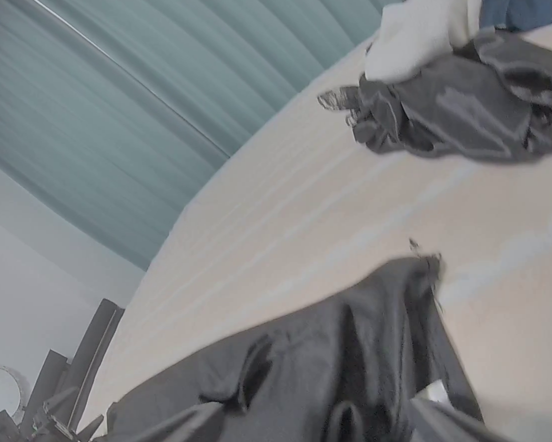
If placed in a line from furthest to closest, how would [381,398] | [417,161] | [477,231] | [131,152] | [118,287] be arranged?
[118,287]
[131,152]
[417,161]
[477,231]
[381,398]

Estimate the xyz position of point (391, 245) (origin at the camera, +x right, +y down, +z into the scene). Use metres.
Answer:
(0.078, 0.015, 0.165)

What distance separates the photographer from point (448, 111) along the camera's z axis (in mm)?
161

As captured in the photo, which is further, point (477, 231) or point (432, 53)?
point (432, 53)

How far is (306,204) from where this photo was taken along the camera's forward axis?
305 mm

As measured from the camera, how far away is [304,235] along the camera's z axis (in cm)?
26.2

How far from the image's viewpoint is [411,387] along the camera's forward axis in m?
0.086

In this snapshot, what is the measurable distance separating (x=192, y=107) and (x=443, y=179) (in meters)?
1.695

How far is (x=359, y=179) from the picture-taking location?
0.251 m

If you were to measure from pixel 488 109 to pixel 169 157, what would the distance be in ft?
6.373

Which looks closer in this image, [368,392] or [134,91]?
[368,392]

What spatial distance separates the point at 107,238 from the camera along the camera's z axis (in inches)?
91.89

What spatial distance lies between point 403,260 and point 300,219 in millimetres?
164

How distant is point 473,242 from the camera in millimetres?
118

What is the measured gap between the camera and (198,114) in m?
1.604

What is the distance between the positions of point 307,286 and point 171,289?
45.9 cm

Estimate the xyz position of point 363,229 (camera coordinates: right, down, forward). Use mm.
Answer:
(69, 6, 199)

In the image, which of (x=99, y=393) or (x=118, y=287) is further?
(x=118, y=287)

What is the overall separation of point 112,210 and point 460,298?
2.548 meters

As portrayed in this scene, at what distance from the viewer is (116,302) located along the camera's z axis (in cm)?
219.6

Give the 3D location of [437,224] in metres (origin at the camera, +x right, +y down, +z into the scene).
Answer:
(0.102, -0.001, 0.146)

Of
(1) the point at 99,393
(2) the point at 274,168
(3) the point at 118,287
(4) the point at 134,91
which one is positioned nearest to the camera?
(2) the point at 274,168

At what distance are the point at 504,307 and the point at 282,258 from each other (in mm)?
206
